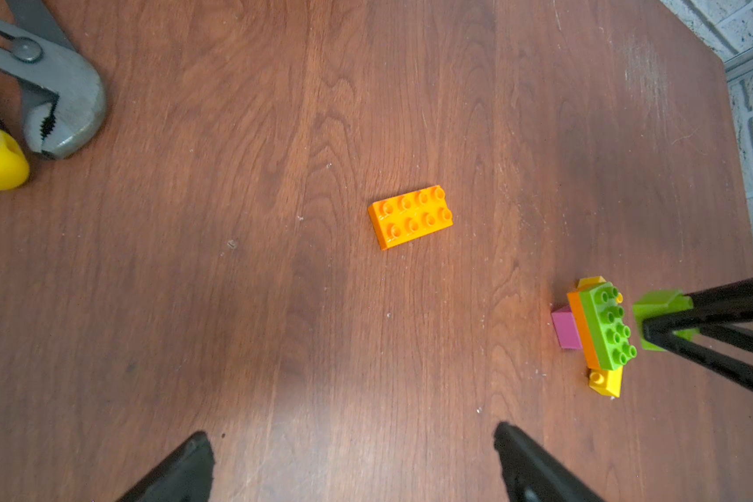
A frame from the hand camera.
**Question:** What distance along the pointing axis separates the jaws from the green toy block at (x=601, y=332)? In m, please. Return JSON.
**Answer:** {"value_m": 0.144}

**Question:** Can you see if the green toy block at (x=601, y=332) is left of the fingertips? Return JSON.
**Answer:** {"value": false}

